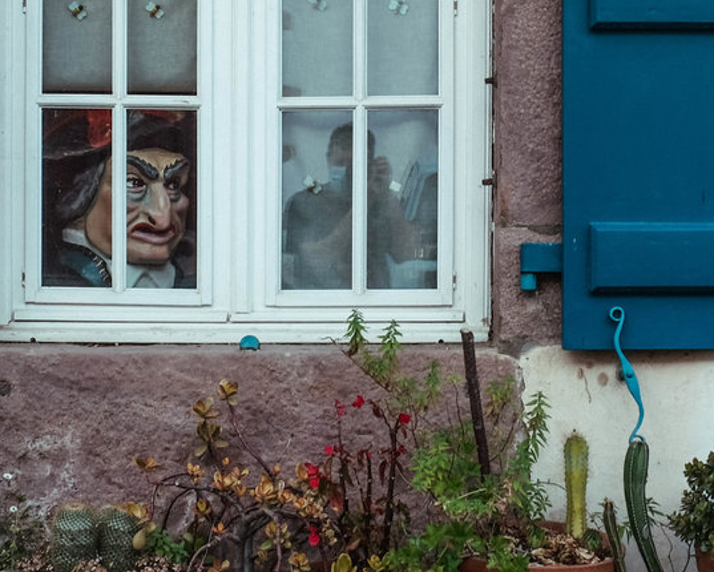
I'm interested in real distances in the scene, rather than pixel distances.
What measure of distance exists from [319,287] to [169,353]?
43cm

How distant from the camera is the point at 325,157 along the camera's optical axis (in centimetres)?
375

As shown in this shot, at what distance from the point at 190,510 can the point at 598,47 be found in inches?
56.3

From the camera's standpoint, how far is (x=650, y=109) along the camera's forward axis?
352cm

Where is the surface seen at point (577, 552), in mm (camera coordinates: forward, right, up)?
(3268, 459, -554)

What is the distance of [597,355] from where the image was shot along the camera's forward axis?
359 centimetres

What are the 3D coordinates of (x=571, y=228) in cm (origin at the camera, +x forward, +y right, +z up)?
(352, 49, 13)

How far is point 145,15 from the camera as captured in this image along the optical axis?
3.71 meters

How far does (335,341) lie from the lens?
3.65 meters

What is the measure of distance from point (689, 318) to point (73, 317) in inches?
57.3

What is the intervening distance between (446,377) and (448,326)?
23 centimetres

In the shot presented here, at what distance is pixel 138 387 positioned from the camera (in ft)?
11.6

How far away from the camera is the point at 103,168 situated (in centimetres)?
373

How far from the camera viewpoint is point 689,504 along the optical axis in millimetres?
3313

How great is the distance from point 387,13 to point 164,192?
2.32 feet

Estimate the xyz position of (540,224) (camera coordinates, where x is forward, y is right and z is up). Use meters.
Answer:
(3.58, 0.43, 0.15)

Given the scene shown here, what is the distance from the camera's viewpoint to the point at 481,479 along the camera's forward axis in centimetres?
331

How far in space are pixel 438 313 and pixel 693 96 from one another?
79 centimetres
